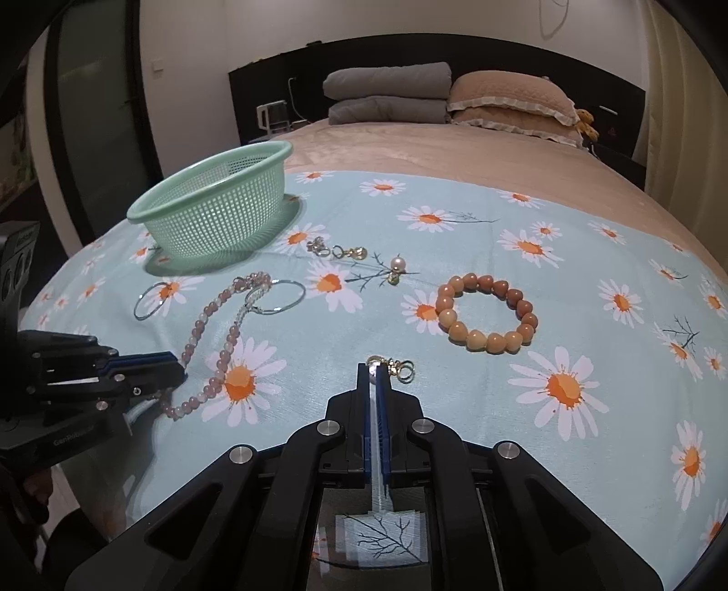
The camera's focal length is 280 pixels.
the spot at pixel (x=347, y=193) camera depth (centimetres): 33
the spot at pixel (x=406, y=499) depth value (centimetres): 10
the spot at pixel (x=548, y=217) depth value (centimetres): 27
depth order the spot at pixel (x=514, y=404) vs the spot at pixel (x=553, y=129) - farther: spot at pixel (x=553, y=129)
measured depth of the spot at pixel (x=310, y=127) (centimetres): 114
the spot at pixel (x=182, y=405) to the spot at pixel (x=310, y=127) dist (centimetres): 136
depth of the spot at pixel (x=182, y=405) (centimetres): 14
